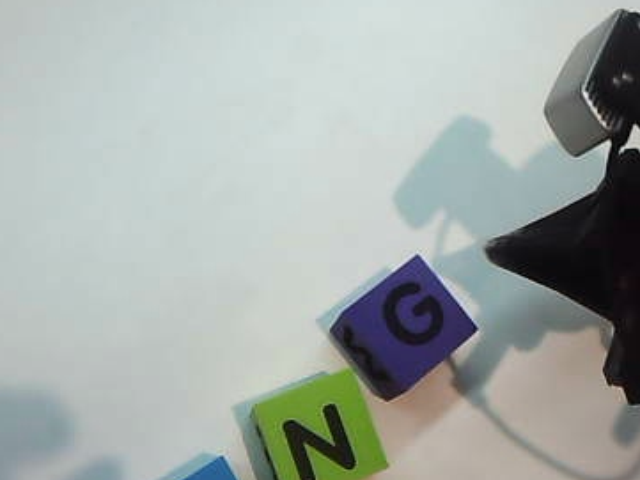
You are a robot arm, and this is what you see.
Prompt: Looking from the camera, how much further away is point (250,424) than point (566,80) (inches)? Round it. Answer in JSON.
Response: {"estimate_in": 5}

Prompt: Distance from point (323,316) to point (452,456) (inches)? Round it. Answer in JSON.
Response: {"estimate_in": 4}

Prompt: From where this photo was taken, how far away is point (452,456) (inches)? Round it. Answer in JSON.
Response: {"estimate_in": 17}

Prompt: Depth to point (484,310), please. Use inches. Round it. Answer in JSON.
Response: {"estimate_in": 18}

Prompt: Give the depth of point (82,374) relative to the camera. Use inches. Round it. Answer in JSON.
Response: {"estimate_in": 17}

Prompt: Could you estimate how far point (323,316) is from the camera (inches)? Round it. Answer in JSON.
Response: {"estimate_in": 18}

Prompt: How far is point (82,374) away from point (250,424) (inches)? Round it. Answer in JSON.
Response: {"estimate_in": 3}

